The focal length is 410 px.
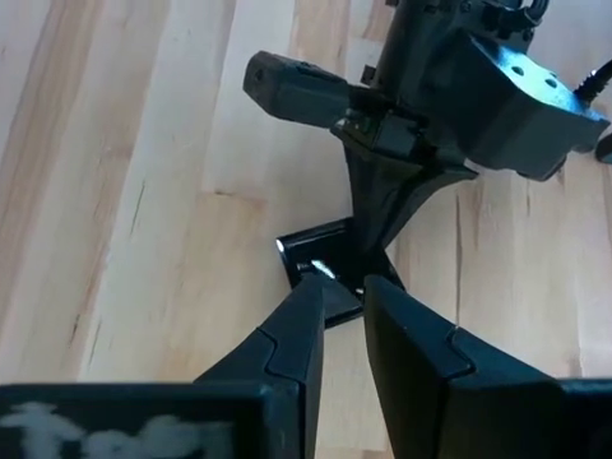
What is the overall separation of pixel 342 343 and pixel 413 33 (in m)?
0.173

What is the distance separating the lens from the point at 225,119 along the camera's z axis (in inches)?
11.10

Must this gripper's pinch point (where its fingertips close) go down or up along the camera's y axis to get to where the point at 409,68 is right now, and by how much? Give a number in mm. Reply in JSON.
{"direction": "up", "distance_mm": 93}

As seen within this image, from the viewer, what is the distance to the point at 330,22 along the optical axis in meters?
0.316

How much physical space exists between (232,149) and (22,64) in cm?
14.9

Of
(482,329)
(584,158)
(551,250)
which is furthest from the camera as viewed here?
(584,158)

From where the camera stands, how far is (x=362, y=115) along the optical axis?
0.204 m

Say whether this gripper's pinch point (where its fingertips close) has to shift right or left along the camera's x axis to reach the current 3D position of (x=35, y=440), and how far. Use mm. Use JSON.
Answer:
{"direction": "left", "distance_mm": 36}

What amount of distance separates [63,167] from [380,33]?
245 millimetres

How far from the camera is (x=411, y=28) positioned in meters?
0.186

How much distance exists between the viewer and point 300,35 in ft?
1.014

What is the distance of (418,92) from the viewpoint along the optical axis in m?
0.195

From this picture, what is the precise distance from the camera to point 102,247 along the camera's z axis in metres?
0.248

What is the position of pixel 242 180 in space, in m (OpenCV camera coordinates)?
(-0.041, -0.032, 0.272)

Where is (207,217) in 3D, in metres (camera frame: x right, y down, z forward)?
(-0.062, -0.008, 0.262)

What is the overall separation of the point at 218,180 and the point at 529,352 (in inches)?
9.08

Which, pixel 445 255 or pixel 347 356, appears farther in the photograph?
pixel 445 255

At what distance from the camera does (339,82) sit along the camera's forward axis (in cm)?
18.0

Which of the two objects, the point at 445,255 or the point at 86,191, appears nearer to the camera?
the point at 86,191

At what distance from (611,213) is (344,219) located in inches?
8.09

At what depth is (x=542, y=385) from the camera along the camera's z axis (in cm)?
3.8

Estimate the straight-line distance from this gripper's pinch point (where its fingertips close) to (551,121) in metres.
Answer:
0.113

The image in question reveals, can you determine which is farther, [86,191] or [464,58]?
[86,191]

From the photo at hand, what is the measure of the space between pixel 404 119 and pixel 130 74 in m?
0.193

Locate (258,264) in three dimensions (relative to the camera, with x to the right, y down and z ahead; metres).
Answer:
(-0.029, 0.022, 0.258)

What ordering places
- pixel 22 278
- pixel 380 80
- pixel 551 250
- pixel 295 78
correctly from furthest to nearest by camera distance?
pixel 551 250 > pixel 22 278 > pixel 380 80 > pixel 295 78

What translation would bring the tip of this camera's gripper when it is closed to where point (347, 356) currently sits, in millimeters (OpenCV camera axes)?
(12, 59, 141)
